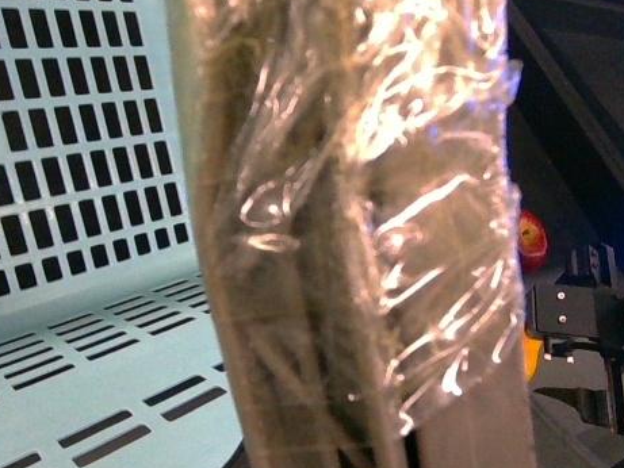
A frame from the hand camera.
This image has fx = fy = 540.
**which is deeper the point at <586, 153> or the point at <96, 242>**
the point at <586, 153>

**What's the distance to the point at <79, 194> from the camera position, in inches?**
approx. 12.4 inches

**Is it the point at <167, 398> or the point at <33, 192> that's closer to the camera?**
the point at <167, 398>

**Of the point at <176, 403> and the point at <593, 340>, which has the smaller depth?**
the point at <176, 403>

